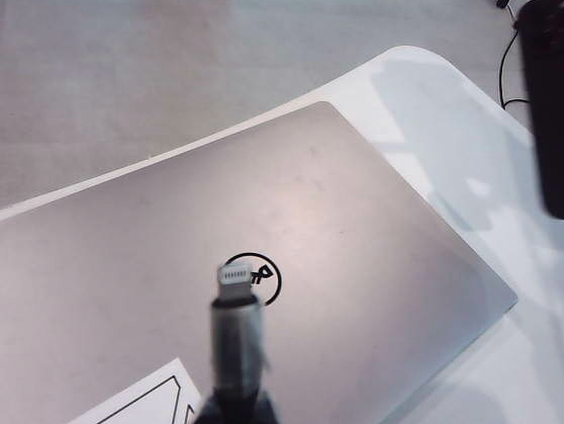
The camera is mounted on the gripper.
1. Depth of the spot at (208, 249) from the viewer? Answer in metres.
I'd say 0.30 m.
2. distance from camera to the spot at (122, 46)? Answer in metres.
It's roughly 1.46 m from the lens.
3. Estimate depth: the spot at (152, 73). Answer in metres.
Approximately 1.41 m.
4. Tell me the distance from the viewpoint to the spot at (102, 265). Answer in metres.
The depth is 0.28 m.
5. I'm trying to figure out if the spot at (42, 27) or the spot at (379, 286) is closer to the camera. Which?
The spot at (379, 286) is in front.
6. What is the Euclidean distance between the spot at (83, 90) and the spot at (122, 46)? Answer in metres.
Close to 0.23 m.
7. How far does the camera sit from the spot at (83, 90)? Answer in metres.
1.32 m.
